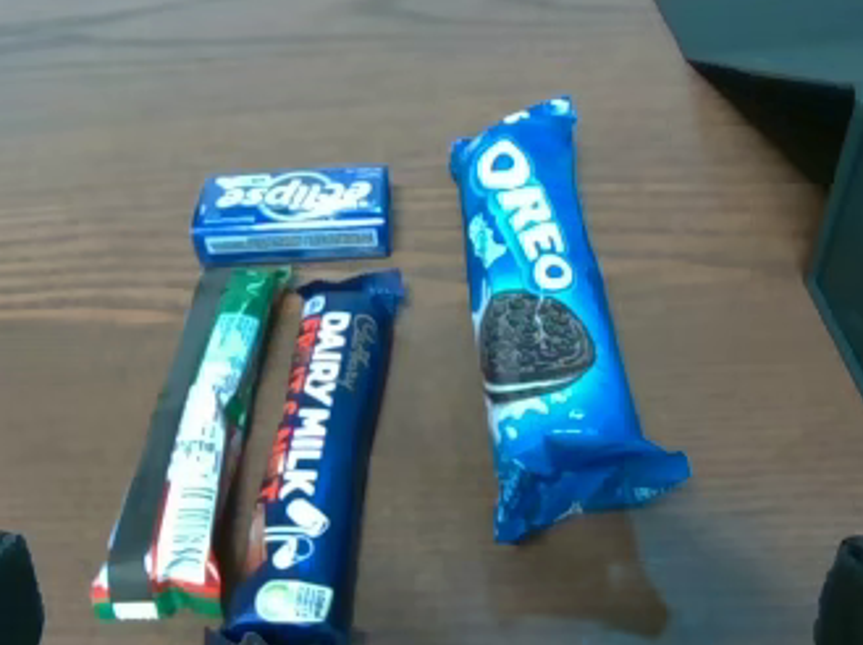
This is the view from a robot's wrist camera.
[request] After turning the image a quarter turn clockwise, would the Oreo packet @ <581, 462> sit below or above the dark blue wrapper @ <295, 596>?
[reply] below
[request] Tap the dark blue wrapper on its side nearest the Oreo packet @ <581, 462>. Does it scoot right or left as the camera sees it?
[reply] left
